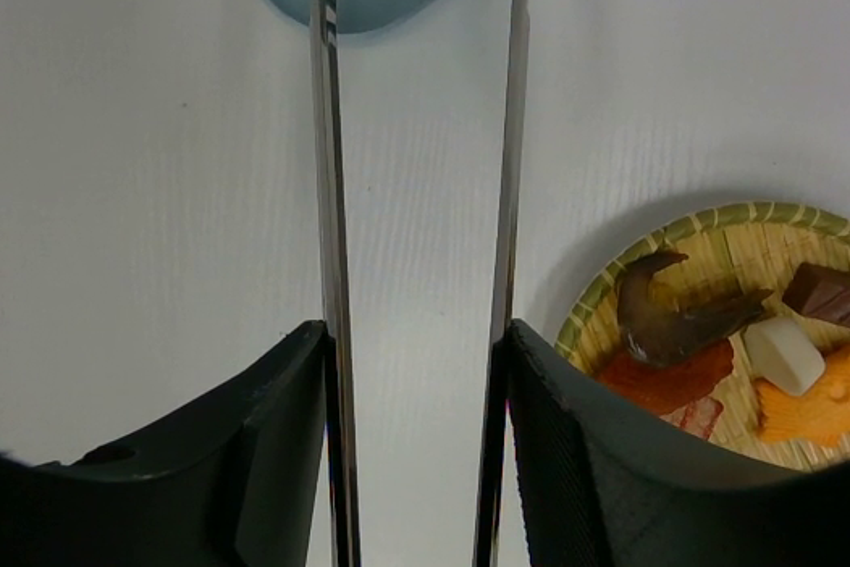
Looking down the gripper's axis, the fingertips are behind the round woven plate seen at (744, 246) by 97 mm.
The sideways correction needed to align the end effector with the round woven plate seen at (744, 246) is 142 mm right.
